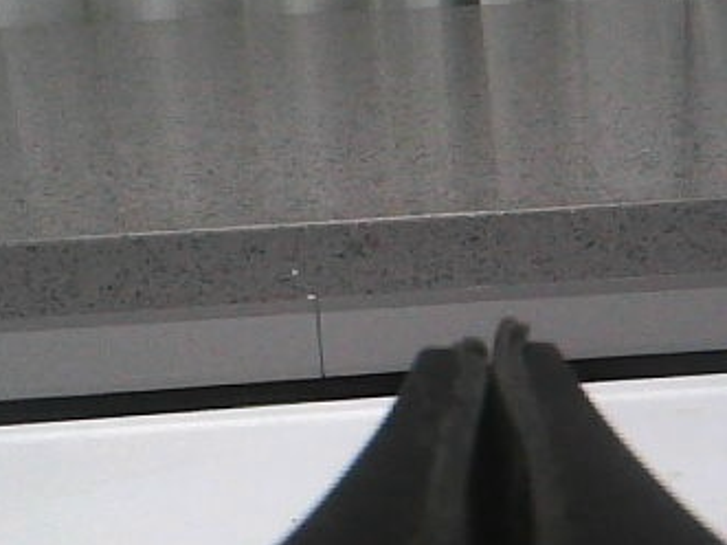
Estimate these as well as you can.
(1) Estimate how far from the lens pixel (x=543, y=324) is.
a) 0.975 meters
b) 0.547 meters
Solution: b) 0.547 meters
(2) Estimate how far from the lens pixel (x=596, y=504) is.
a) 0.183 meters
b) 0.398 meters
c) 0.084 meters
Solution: c) 0.084 meters
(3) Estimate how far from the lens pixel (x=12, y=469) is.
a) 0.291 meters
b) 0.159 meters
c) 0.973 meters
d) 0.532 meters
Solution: d) 0.532 meters
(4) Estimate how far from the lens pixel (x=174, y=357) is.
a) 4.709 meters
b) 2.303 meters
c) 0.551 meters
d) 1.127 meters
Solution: c) 0.551 meters
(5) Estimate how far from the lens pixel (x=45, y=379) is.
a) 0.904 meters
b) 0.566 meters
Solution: b) 0.566 meters
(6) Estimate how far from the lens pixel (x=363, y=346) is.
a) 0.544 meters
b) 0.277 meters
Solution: a) 0.544 meters
